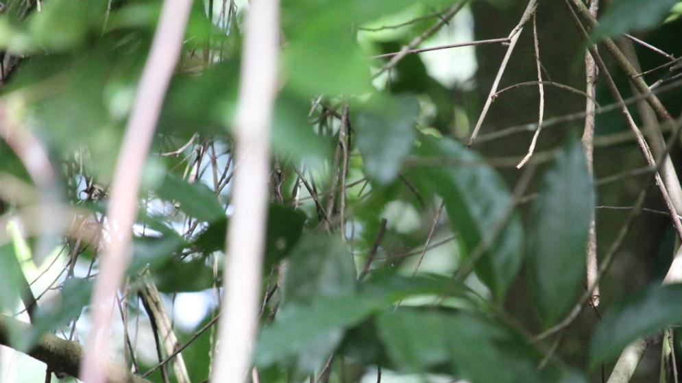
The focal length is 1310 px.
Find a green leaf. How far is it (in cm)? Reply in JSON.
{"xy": [561, 233], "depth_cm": 100.3}
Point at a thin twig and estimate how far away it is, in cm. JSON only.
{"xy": [541, 97], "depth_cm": 141.8}
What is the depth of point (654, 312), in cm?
98.4
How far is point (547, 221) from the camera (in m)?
1.00
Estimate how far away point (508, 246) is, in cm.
103.3
